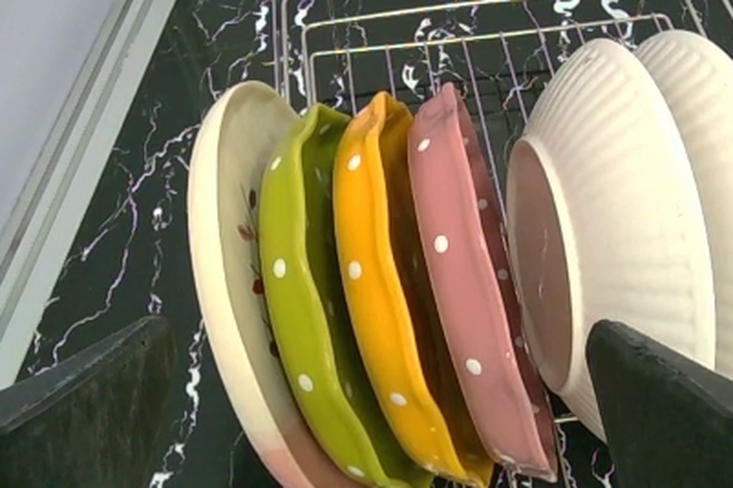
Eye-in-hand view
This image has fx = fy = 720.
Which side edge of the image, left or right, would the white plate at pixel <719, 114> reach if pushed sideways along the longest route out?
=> left
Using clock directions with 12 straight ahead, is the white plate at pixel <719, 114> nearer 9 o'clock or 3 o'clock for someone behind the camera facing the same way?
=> 3 o'clock
